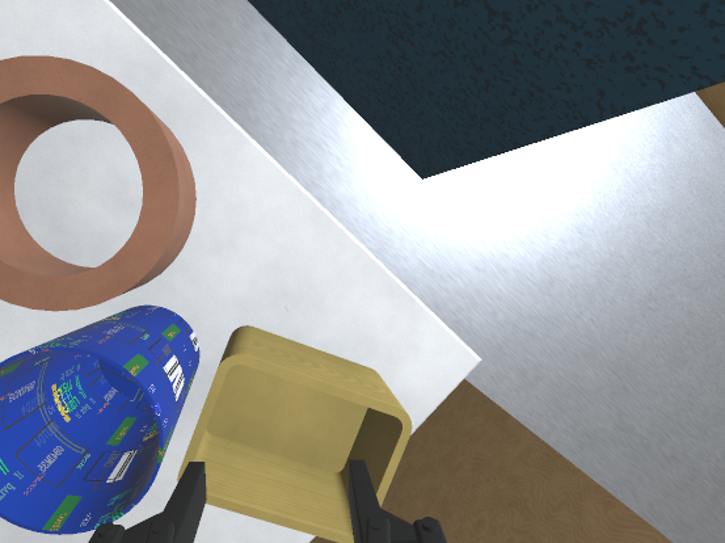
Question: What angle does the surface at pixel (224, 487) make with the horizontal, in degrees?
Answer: 90

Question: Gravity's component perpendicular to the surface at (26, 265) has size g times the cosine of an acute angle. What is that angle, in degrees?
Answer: 89

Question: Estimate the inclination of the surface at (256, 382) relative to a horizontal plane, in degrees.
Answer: 0

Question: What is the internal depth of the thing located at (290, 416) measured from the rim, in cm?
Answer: 5.9

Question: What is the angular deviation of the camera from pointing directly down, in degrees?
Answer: 12

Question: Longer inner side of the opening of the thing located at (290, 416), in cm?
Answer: 8.3

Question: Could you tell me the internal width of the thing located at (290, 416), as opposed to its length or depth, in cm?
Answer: 6.0

